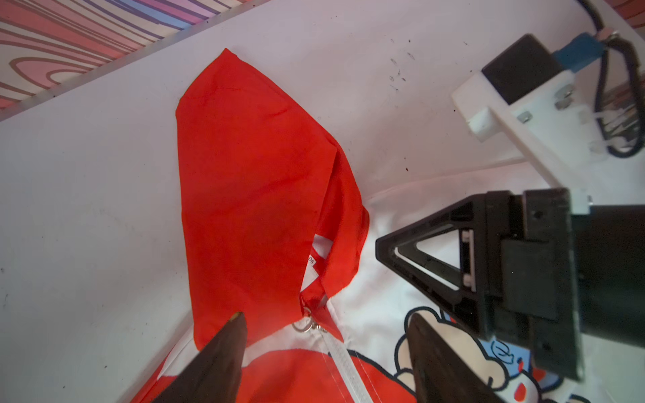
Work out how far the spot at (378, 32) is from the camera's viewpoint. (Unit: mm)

288 millimetres

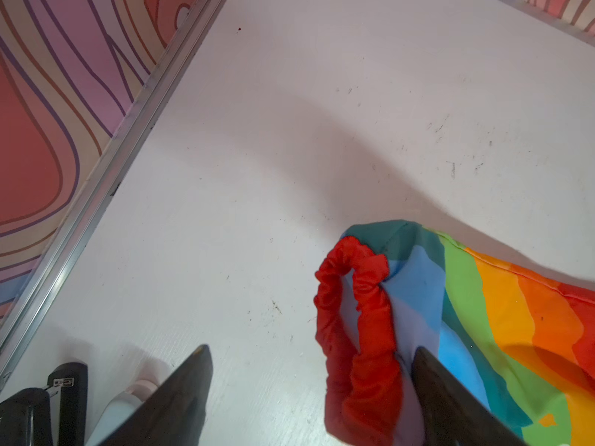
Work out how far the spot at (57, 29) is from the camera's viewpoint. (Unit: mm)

207 millimetres

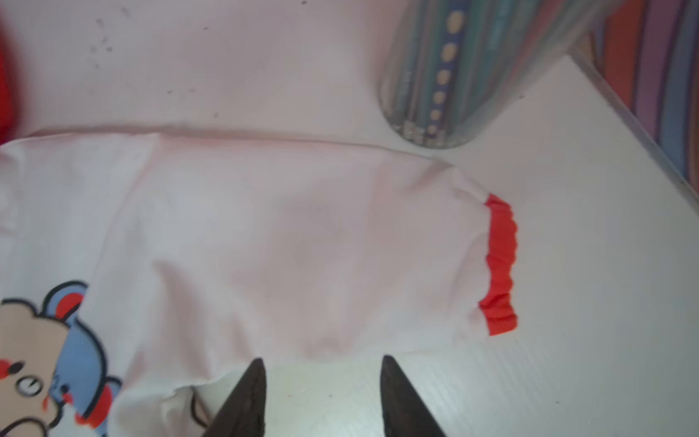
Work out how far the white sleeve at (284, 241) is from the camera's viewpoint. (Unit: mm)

196 millimetres

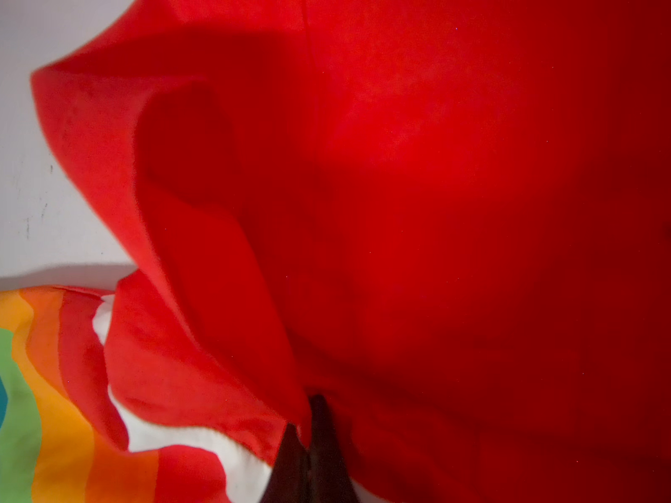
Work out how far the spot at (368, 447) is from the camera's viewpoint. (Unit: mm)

86 millimetres

